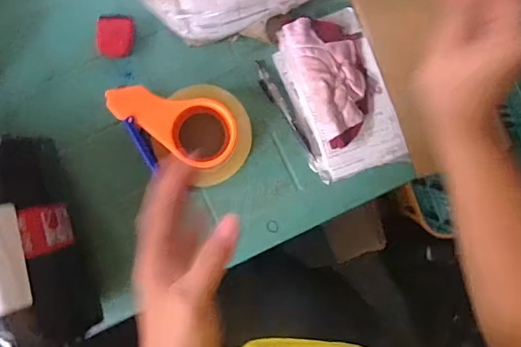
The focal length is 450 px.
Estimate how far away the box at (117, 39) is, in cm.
57.3
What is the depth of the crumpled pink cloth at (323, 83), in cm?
56.0
